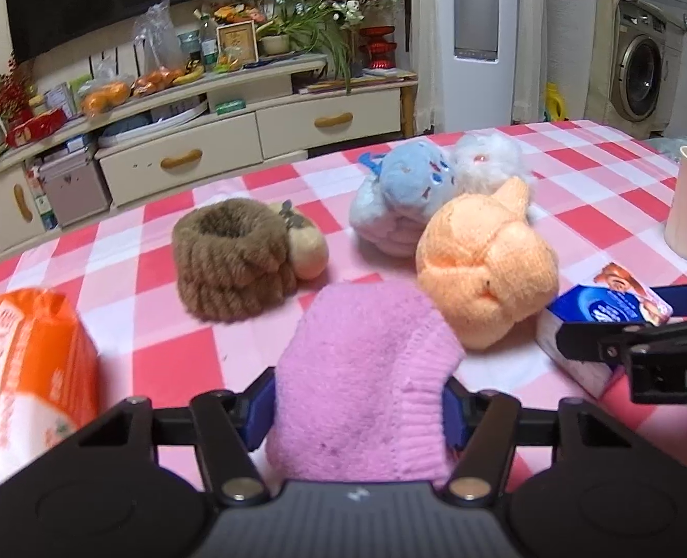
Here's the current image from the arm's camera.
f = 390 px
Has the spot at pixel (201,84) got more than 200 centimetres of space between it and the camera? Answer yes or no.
no

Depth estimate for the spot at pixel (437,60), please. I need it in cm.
117.1 centimetres or so.

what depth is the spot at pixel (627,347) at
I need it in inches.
I'd estimate 4.3 inches.

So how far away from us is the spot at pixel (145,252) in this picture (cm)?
About 27.8 centimetres.

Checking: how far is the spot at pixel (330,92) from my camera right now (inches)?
46.2 inches.

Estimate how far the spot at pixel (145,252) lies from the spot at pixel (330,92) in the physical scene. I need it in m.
1.081 metres or so.

